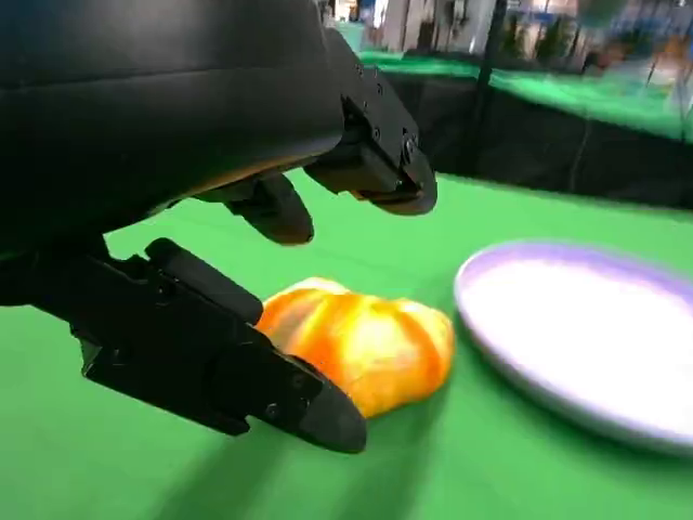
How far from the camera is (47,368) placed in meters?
0.226

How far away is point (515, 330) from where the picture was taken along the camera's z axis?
27.7 cm

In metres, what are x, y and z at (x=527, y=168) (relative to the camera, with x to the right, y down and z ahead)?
(0.396, -0.211, 0.960)

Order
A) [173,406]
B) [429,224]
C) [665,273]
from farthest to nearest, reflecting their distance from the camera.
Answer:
[429,224] > [665,273] > [173,406]

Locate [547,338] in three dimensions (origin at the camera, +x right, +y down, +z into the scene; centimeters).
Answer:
(12.5, 5.0, 27.3)

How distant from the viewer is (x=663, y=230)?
468 mm

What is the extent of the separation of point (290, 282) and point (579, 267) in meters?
0.241

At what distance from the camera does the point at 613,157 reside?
89.9cm

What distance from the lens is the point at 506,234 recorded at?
0.430 metres

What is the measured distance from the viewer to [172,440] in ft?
0.623

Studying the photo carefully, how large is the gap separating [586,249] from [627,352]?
0.392ft

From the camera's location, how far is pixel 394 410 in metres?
0.214

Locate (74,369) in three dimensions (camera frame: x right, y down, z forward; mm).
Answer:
(-149, 58, 226)

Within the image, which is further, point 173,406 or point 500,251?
point 500,251

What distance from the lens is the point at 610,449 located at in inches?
7.92

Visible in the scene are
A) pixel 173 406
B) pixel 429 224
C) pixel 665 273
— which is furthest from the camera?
pixel 429 224

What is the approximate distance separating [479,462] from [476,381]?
52 mm

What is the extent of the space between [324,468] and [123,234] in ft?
0.994

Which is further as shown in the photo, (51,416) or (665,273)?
(665,273)

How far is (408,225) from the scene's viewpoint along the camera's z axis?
0.436 m

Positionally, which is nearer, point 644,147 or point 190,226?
point 190,226

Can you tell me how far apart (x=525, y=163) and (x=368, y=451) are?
91.0 centimetres

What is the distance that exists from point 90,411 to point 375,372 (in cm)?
13.8
